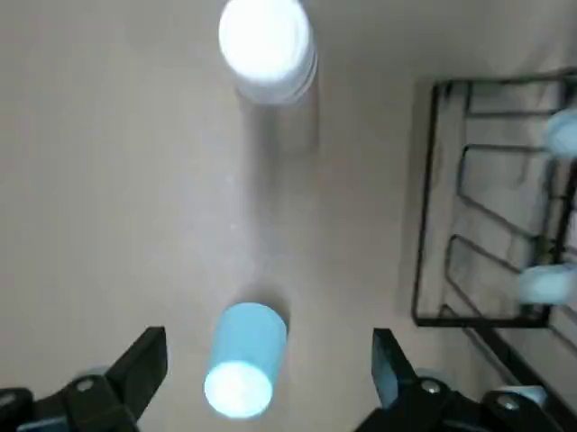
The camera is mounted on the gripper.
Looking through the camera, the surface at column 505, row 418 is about 8.4 cm away.
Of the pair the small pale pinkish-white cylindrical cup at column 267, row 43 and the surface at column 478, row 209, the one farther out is the surface at column 478, row 209.
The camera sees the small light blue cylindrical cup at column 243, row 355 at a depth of 28.8 cm.
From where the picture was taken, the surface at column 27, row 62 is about 30.0 cm away.
